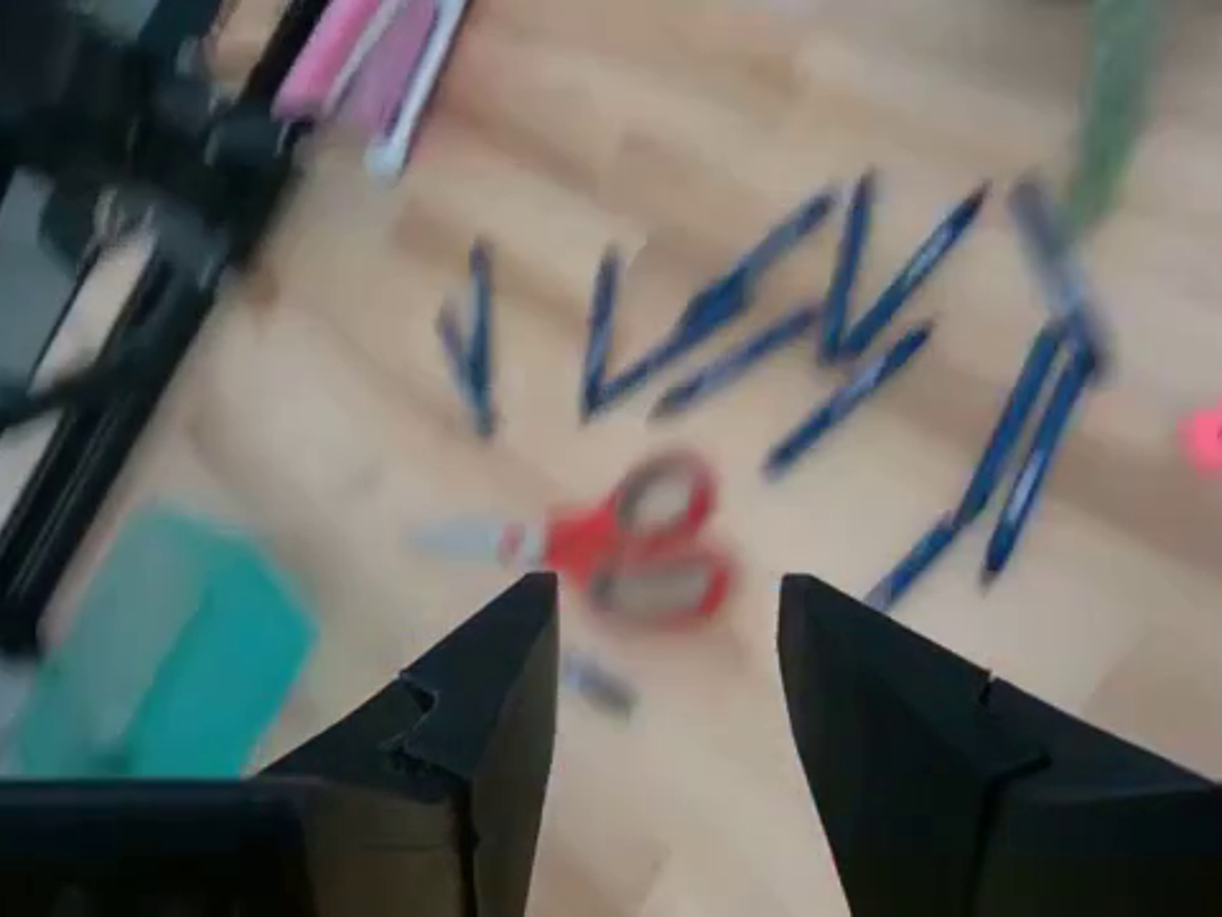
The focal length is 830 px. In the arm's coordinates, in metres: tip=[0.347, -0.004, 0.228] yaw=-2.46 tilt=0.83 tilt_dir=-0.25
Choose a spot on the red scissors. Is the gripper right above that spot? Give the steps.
Red scissors: at (625, 548)
Going straight down, the gripper lands at: (977, 665)
Error right in the image: about -0.143 m
Error up in the image: about 0.054 m
Image right, in the arm's axes = (cos(yaw), sin(yaw)) = (cos(-2.46), sin(-2.46)) = (-0.777, -0.630)
Image up, in the arm's axes = (-sin(yaw), cos(yaw)) = (0.630, -0.777)
Move = error right * image right + error up * image up = -0.143 * (-0.777, -0.630) + 0.054 * (0.630, -0.777) = (0.145, 0.048) m
Target = tip + move = (0.347, -0.004) + (0.145, 0.048) = (0.492, 0.044) m
Length of the move = sqrt(0.145^2 + 0.048^2) = 0.153 m
Lined up (within 0.02 m)? 0.153 >= 0.02, so no
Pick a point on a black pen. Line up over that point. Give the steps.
Black pen: at (887, 365)
Going straight down, the gripper lands at: (977, 665)
Error right in the image: about -0.020 m
Error up in the image: about 0.119 m
Image right, in the arm's axes = (cos(yaw), sin(yaw)) = (cos(-2.46), sin(-2.46)) = (-0.777, -0.630)
Image up, in the arm's axes = (-sin(yaw), cos(yaw)) = (0.630, -0.777)
Move = error right * image right + error up * image up = -0.020 * (-0.777, -0.630) + 0.119 * (0.630, -0.777) = (0.091, -0.080) m
Target = tip + move = (0.347, -0.004) + (0.091, -0.080) = (0.438, -0.084) m
Length of the move = sqrt(0.091^2 + (-0.080)^2) = 0.121 m
Lined up before the move (within 0.02 m)? 0.121 >= 0.02, so no
